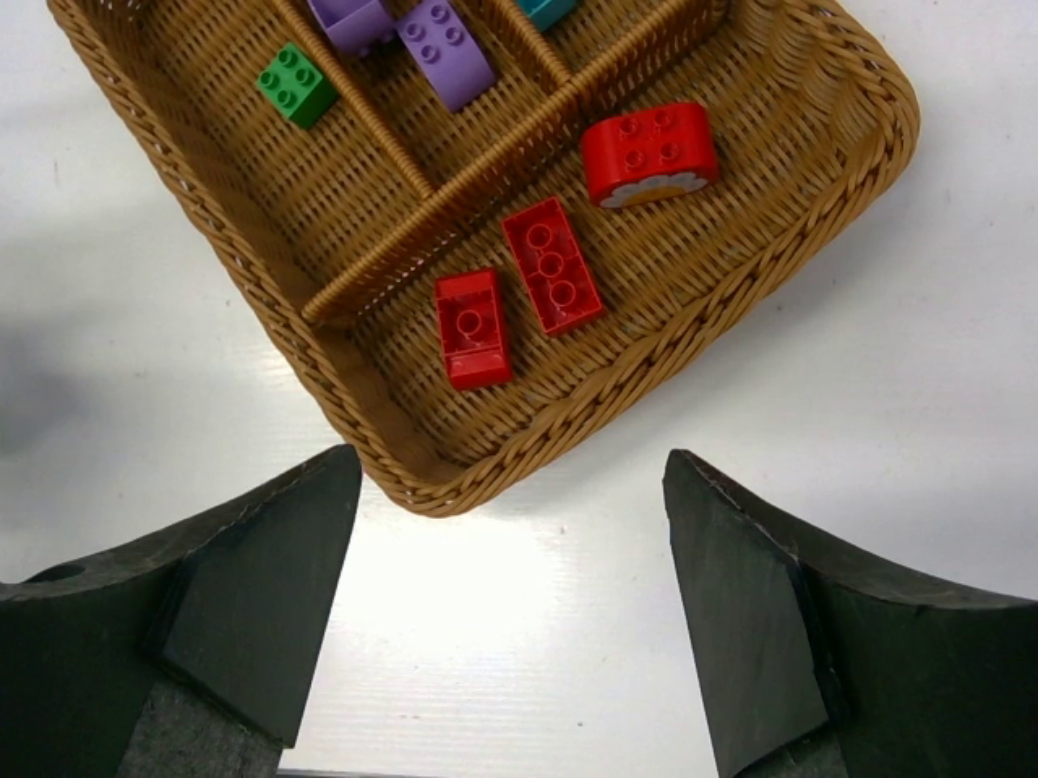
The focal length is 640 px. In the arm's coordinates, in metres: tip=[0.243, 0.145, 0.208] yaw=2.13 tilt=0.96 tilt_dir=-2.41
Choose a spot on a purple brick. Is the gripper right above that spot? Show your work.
Purple brick: at (433, 33)
Where the gripper would land: (613, 443)
Error right in the image: about -0.089 m
Error up in the image: about 0.218 m
Image right, in the arm's axes = (cos(yaw), sin(yaw)) = (cos(2.13), sin(2.13)) = (-0.531, 0.848)
Image up, in the arm's axes = (-sin(yaw), cos(yaw)) = (-0.848, -0.531)
Move = error right * image right + error up * image up = -0.089 * (-0.531, 0.848) + 0.218 * (-0.848, -0.531) = (-0.138, -0.191) m
Target = tip + move = (0.243, 0.145) + (-0.138, -0.191) = (0.105, -0.046) m
Distance to move = sqrt((-0.138)^2 + (-0.191)^2) = 0.236 m
Lined up (within 0.02 m)? 0.236 >= 0.02, so no
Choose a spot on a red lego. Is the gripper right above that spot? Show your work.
Red lego: at (651, 154)
Where the gripper would land: (613, 443)
Error right in the image: about 0.026 m
Error up in the image: about 0.135 m
Image right, in the arm's axes = (cos(yaw), sin(yaw)) = (cos(2.13), sin(2.13)) = (-0.531, 0.848)
Image up, in the arm's axes = (-sin(yaw), cos(yaw)) = (-0.848, -0.531)
Move = error right * image right + error up * image up = 0.026 * (-0.531, 0.848) + 0.135 * (-0.848, -0.531) = (-0.128, -0.050) m
Target = tip + move = (0.243, 0.145) + (-0.128, -0.050) = (0.115, 0.095) m
Distance to move = sqrt((-0.128)^2 + (-0.050)^2) = 0.137 m
Lined up (within 0.02 m)? 0.137 >= 0.02, so no
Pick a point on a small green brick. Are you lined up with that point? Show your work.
Small green brick: at (294, 85)
Where the gripper would land: (613, 443)
Error right in the image: about -0.169 m
Error up in the image: about 0.198 m
Image right, in the arm's axes = (cos(yaw), sin(yaw)) = (cos(2.13), sin(2.13)) = (-0.531, 0.848)
Image up, in the arm's axes = (-sin(yaw), cos(yaw)) = (-0.848, -0.531)
Move = error right * image right + error up * image up = -0.169 * (-0.531, 0.848) + 0.198 * (-0.848, -0.531) = (-0.078, -0.248) m
Target = tip + move = (0.243, 0.145) + (-0.078, -0.248) = (0.165, -0.103) m
Distance to move = sqrt((-0.078)^2 + (-0.248)^2) = 0.260 m
Lined up (within 0.02 m)? 0.260 >= 0.02, so no
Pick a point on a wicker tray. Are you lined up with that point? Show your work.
Wicker tray: at (333, 222)
Where the gripper would land: (613, 443)
Error right in the image: about -0.157 m
Error up in the image: about 0.126 m
Image right, in the arm's axes = (cos(yaw), sin(yaw)) = (cos(2.13), sin(2.13)) = (-0.531, 0.848)
Image up, in the arm's axes = (-sin(yaw), cos(yaw)) = (-0.848, -0.531)
Move = error right * image right + error up * image up = -0.157 * (-0.531, 0.848) + 0.126 * (-0.848, -0.531) = (-0.023, -0.200) m
Target = tip + move = (0.243, 0.145) + (-0.023, -0.200) = (0.220, -0.055) m
Distance to move = sqrt((-0.023)^2 + (-0.200)^2) = 0.201 m
Lined up (within 0.02 m)? 0.201 >= 0.02, so no
